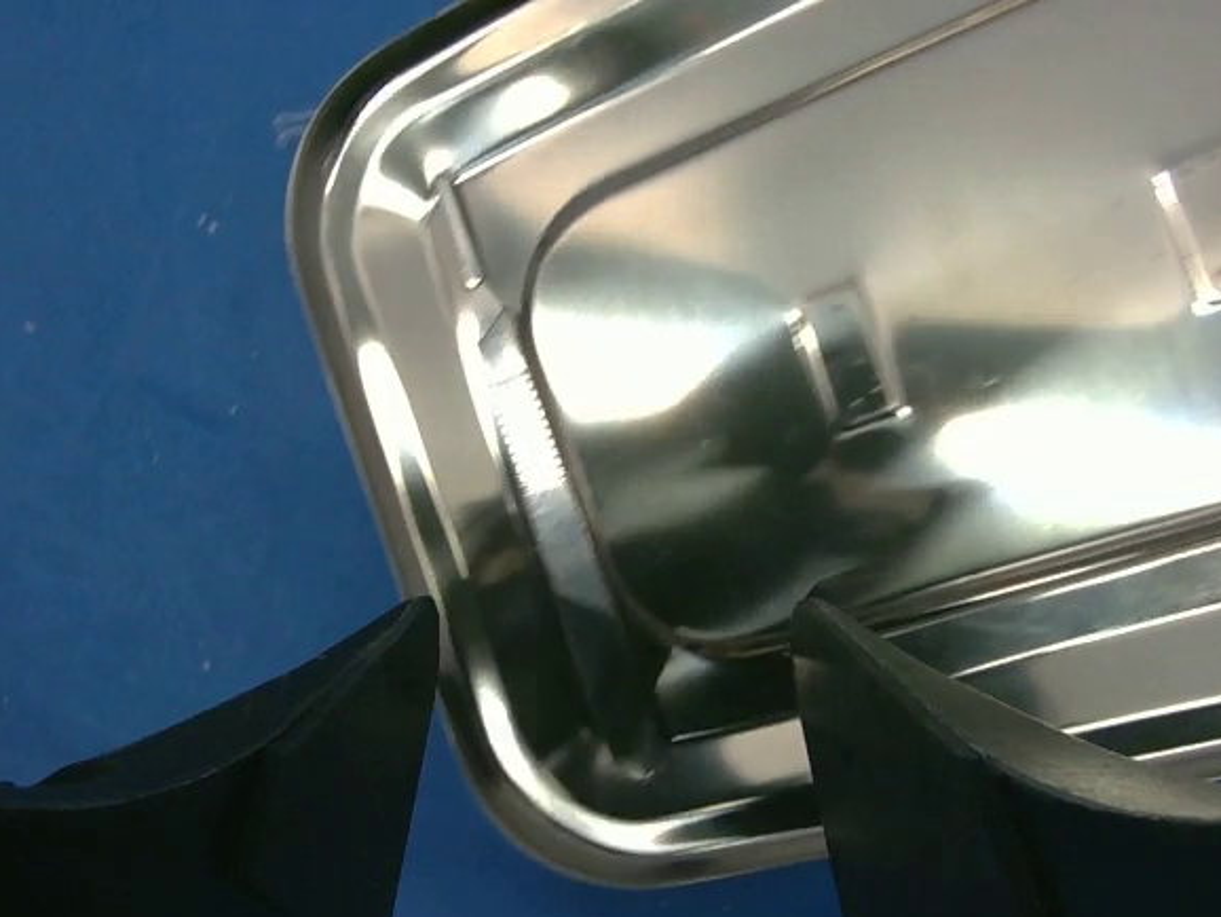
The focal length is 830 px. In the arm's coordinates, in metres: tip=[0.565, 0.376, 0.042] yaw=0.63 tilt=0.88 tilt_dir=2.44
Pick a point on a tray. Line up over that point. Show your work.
Tray: pixel (719, 307)
Going straight down, the gripper lands at: (626, 613)
Gap right in the picture ≈ 0.018 m
Gap up in the picture ≈ 0.056 m
Picture right, in the arm's axes = (cos(yaw), sin(yaw)) = (cos(0.63), sin(0.63)) = (0.808, 0.589)
Picture up, in the arm's axes = (-sin(yaw), cos(yaw)) = (-0.589, 0.808)
Move = gap right · picture right + gap up · picture up = 0.018 · (0.808, 0.589) + 0.056 · (-0.589, 0.808) = (-0.018, 0.056) m
Target = tip + move = (0.565, 0.376) + (-0.018, 0.056) = (0.547, 0.432) m
Length of the move = √((-0.018)² + 0.056²) = 0.059 m
Lined up already (within 0.02 m)? 0.059 ≥ 0.02, so no
